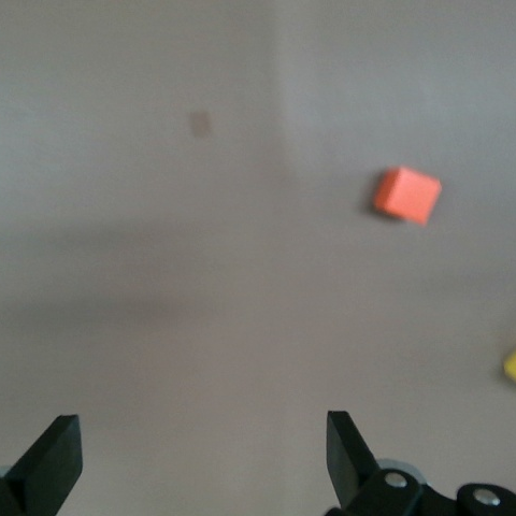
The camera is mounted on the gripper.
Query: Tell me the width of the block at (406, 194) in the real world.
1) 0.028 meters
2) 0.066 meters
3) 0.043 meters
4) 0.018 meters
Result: 2
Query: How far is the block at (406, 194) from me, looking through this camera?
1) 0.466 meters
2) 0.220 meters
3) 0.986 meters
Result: 1
